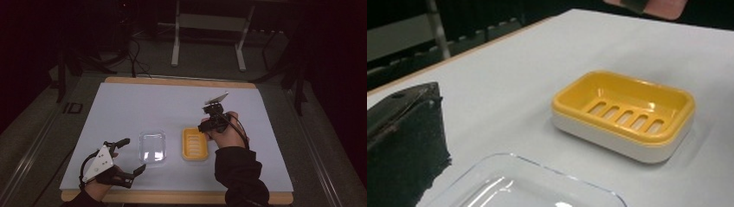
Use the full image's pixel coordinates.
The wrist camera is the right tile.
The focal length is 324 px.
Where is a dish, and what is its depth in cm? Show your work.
Location: (624, 110)
Edges: (559, 92), (686, 134)
Size in the image = √((686 − 559)² + (134 − 92)²) = 134 px
True size ≈ 13.4 cm
Depth = focal length × true size ÷ size in the image = 324 × 13.4 ÷ 134 = 32.4 cm
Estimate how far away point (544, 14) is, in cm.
148.4
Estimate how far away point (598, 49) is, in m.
0.55
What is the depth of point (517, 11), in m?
2.70
